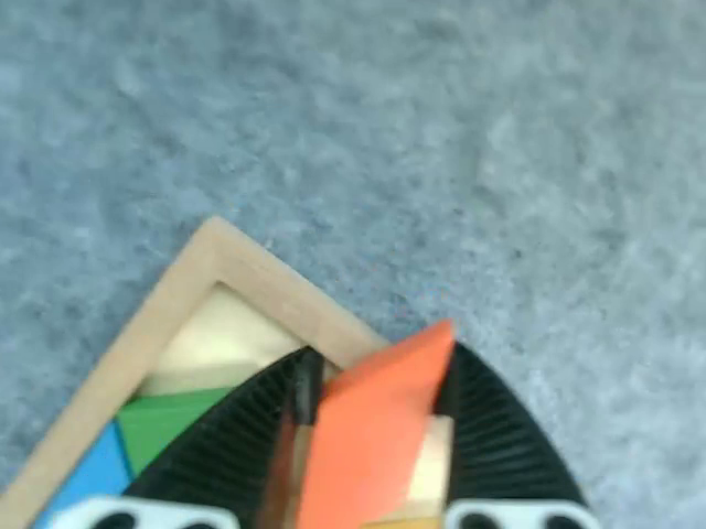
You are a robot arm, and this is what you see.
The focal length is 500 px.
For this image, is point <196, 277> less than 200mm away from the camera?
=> Yes.
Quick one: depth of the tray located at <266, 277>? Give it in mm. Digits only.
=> 117
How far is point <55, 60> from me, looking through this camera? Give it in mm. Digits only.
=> 107
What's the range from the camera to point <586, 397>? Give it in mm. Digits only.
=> 127
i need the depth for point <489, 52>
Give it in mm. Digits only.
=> 106
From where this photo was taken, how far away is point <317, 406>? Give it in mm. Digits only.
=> 111
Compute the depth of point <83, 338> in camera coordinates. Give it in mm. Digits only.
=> 124
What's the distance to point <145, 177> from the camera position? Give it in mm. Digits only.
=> 113
